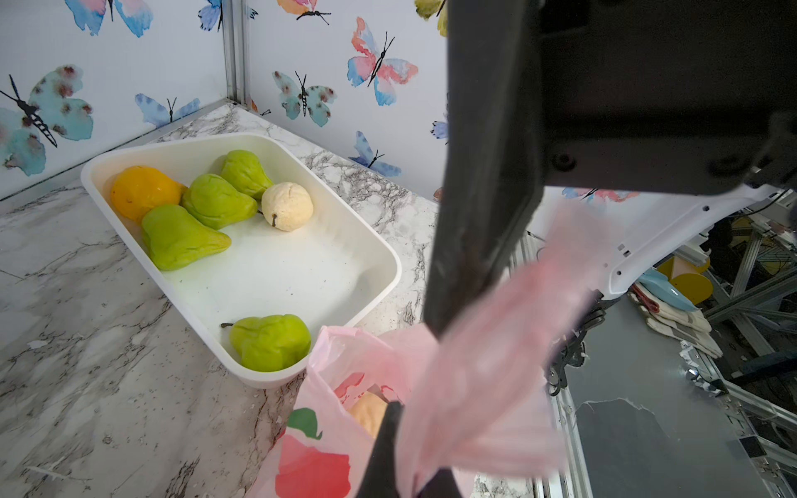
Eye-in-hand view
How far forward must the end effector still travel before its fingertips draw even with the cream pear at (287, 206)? 13.0 in.
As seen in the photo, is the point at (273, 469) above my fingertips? No.
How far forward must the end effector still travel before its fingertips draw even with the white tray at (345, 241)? 13.9 in.
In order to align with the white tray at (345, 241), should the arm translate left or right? Left.
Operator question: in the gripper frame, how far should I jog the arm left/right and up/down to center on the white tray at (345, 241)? 3.6 in to the left and 4.0 in down.
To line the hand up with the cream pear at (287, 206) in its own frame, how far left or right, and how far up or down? 6.6 in to the left and 1.5 in down.
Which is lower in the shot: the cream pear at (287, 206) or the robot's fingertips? The robot's fingertips.
